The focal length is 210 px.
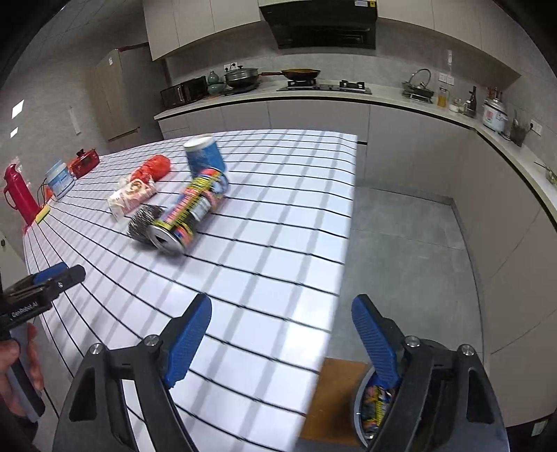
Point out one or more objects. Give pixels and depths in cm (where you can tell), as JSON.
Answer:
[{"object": "brown mat", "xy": [334, 400], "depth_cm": 43.4}, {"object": "trash bin", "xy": [366, 410]}]

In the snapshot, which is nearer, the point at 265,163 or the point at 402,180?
the point at 265,163

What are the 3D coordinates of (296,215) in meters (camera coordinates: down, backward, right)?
(-0.031, -0.274, 0.020)

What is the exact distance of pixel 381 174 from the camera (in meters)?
1.56

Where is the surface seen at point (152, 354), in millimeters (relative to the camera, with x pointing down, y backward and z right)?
(44, -62, -49)

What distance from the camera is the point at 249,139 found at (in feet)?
1.58

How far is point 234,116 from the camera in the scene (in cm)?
156.6

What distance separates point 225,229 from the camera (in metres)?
0.27

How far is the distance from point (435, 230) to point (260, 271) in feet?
5.32

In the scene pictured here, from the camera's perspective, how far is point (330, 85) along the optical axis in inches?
54.17

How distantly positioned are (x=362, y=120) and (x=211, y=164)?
4.621ft

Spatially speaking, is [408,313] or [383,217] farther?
[383,217]

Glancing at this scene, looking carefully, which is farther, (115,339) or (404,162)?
(404,162)

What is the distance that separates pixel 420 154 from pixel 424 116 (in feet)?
1.04

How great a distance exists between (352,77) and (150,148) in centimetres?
180.9

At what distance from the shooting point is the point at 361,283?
113.0cm

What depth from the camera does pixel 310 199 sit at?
0.966 feet

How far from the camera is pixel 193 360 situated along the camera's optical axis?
0.16 m
